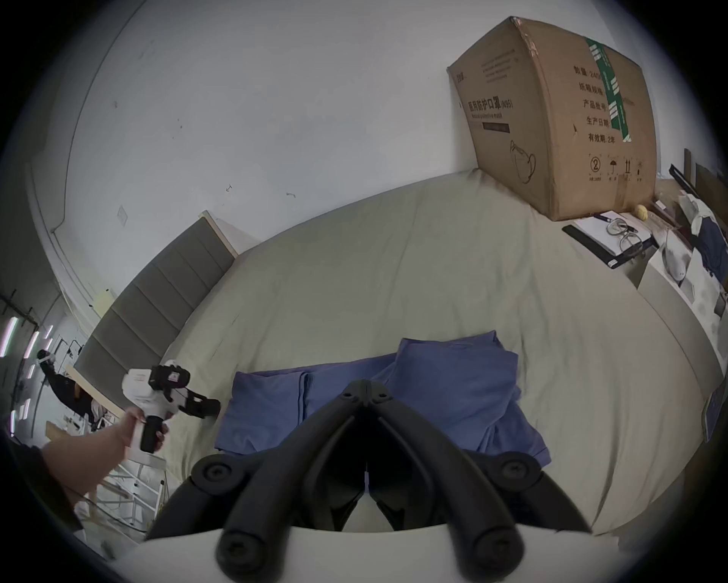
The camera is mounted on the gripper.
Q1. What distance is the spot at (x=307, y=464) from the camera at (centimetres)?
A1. The z-distance from the camera to the spot at (x=307, y=464) is 4.8 cm.

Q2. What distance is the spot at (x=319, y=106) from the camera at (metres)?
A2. The z-distance from the camera to the spot at (x=319, y=106) is 0.713 m.

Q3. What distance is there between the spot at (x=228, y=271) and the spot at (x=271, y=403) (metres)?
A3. The estimated distance from the spot at (x=271, y=403) to the spot at (x=228, y=271) is 1.054 m.

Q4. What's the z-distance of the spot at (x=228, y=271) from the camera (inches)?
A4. The camera sees the spot at (x=228, y=271) at a depth of 43.0 in.

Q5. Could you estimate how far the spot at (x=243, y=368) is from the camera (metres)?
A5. In this image, the depth of the spot at (x=243, y=368) is roughly 0.413 m.

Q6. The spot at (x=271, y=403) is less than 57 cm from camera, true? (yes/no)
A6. Yes

